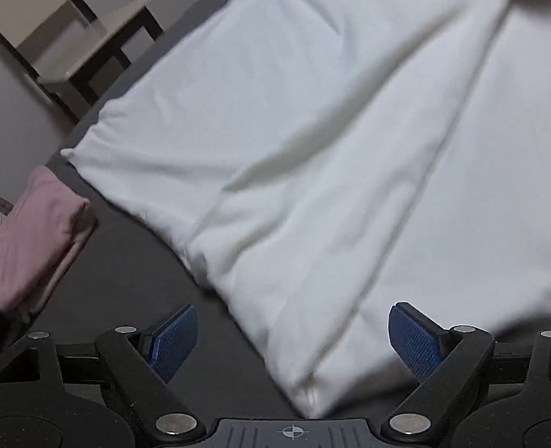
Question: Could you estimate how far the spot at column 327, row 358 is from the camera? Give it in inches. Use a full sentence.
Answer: The distance between the lens and the spot at column 327, row 358 is 8.5 in.

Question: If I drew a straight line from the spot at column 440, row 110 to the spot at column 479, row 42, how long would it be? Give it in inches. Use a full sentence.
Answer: The distance separating the spot at column 440, row 110 and the spot at column 479, row 42 is roughly 3.8 in.

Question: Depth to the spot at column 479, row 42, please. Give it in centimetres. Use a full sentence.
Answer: From where the picture was taken, the spot at column 479, row 42 is about 29.5 cm away.

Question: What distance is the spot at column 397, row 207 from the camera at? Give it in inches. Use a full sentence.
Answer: Measured from the camera, the spot at column 397, row 207 is 9.7 in away.

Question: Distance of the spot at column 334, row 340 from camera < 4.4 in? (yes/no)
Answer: No

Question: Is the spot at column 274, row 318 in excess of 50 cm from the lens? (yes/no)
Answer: No

